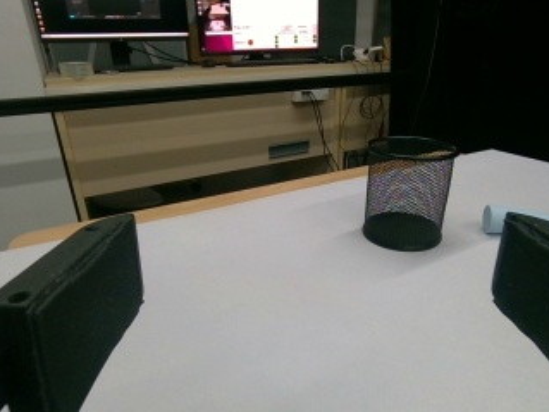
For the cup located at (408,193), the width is 7.7 cm.
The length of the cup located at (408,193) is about 12.5 cm.
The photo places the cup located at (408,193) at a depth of 35.2 cm.
